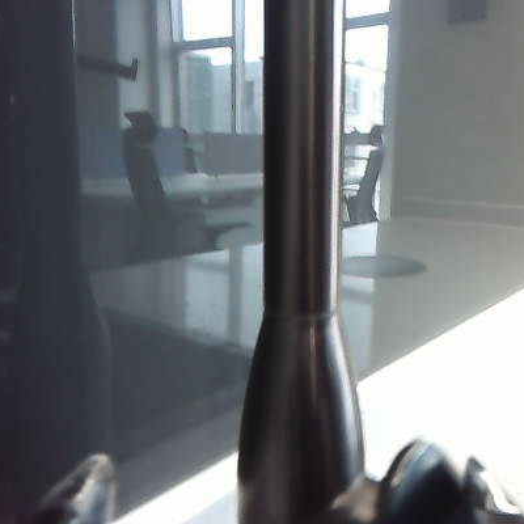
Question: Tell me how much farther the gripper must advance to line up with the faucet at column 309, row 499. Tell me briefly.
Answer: 0.052m.

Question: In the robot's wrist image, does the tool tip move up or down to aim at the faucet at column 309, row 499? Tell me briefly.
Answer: Nudge it down.

